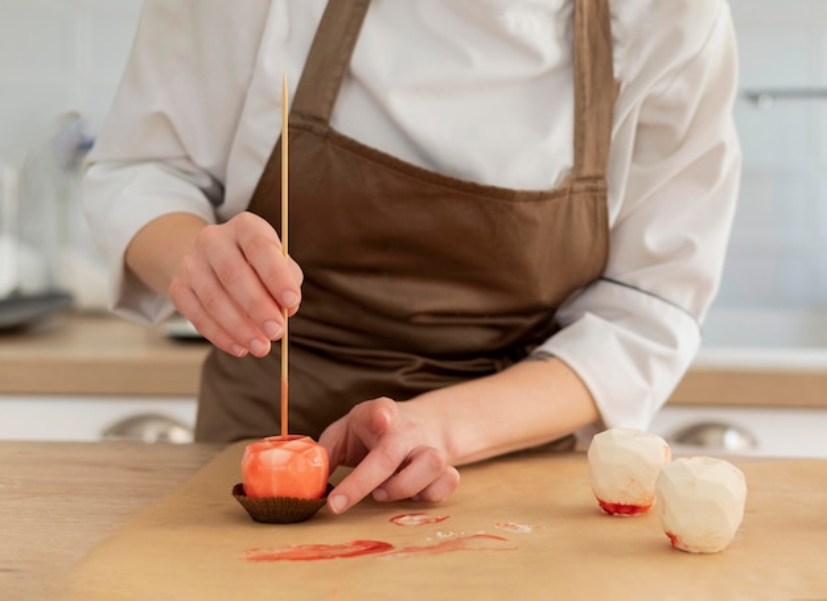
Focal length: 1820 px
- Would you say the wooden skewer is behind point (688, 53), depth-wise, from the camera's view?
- No.
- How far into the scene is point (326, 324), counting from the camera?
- Approximately 1.53 m.
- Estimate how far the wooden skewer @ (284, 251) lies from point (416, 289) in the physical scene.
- Approximately 0.31 m.
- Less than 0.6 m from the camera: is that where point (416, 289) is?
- No.
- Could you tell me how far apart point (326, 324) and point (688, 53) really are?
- Approximately 0.38 m.
